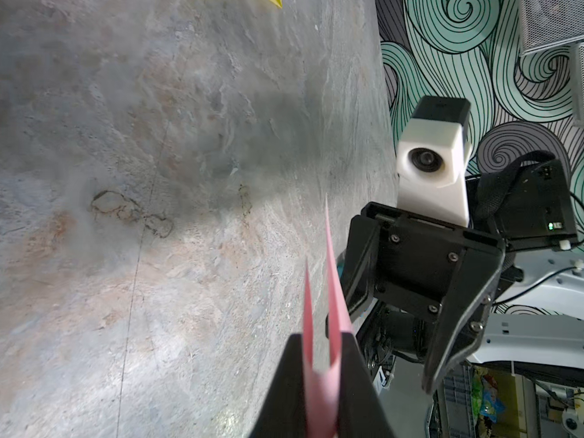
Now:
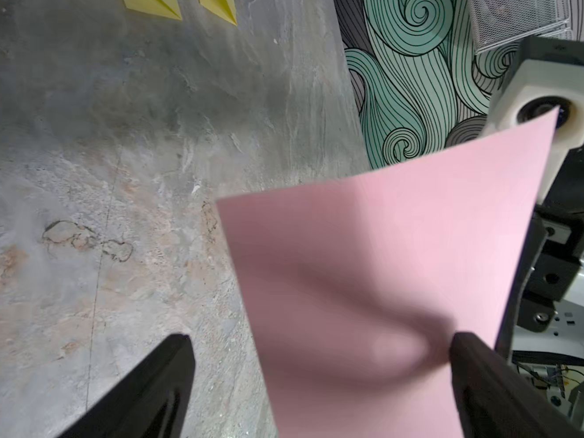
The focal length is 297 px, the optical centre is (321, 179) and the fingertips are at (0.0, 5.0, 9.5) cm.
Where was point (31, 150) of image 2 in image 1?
[84, 117]
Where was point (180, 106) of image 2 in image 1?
[224, 86]
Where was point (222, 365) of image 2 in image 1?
[248, 350]
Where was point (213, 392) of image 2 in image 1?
[239, 377]
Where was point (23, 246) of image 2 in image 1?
[72, 212]
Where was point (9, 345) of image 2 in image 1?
[55, 310]
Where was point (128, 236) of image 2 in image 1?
[169, 213]
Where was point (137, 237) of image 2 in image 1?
[177, 214]
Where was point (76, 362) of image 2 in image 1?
[115, 334]
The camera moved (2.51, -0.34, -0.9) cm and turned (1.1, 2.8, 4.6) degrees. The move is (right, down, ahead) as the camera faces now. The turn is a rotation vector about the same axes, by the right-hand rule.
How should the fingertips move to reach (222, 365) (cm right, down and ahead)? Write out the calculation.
In image 1: (248, 350)
Lens distortion: small
Without the rotation = (248, 350) rotated by (-1.1, -2.8, -4.6) degrees = (246, 366)
Parallax in x = 246 - 222 = 24 px
Pixels from centre = 246 - 321 = -75 px
Depth = (focal length * move right - pixels from centre * move ahead) / parallax = (297 * 2.51 - (-75) * (-0.9)) / 24 = (745.47 - 67.5) / 24 = 677.97 / 24 = 28.2 cm
Right of the camera ~ -9.3 cm
Down from the camera ~ 16.5 cm
From the fingertips = (right, down, depth) - fingertips = (-9.3, 16.5, 28.2) - (0.0, 5.0, 9.5) = (-9.3, 11.5, 18.7) cm
Between the fingers? no
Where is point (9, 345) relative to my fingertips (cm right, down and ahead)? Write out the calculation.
In image 1: (55, 310)
Lens distortion: small
Without the rotation = (55, 310) rotated by (-1.1, -2.8, -4.6) degrees = (37, 346)
Parallax in x = 37 - 9 = 28 px
Pixels from centre = 37 - 321 = -284 px
Depth = (focal length * move right - pixels from centre * move ahead) / parallax = (297 * 2.51 - (-284) * (-0.9)) / 28 = (745.47 - 255.6) / 28 = 489.87 / 28 = 17.5 cm
Right of the camera ~ -18.5 cm
Down from the camera ~ 9.2 cm
From the fingertips = (right, down, depth) - fingertips = (-18.5, 9.2, 17.5) - (0.0, 5.0, 9.5) = (-18.5, 4.2, 8.0) cm
Between the fingers? no
